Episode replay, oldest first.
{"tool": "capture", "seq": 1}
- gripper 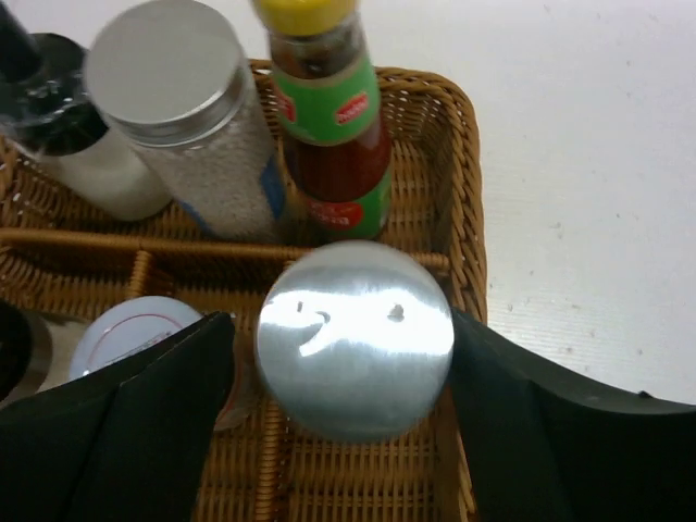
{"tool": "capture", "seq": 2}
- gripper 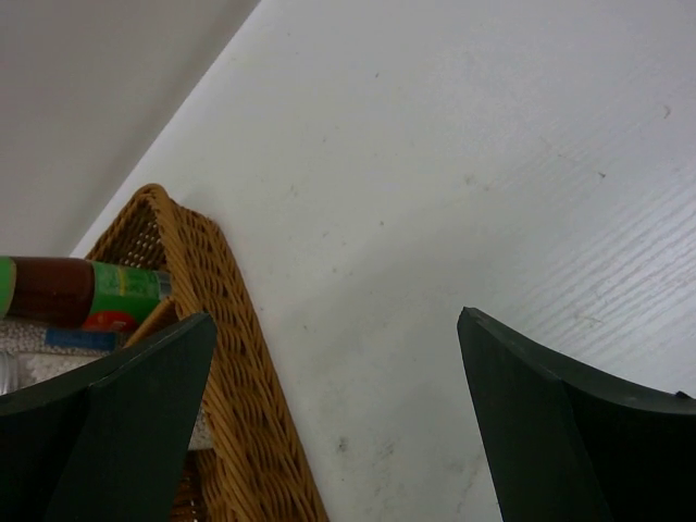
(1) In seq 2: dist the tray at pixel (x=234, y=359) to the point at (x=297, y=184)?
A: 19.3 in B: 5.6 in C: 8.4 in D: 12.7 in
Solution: B
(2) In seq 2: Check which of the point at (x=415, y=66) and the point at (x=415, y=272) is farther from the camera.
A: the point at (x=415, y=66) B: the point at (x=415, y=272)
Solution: A
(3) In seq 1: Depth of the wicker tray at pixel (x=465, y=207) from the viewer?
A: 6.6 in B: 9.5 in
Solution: B
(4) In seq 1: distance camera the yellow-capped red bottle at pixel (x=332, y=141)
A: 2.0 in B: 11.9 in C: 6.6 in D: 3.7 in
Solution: C
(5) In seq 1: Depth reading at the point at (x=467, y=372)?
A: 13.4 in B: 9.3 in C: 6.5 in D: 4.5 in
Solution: D
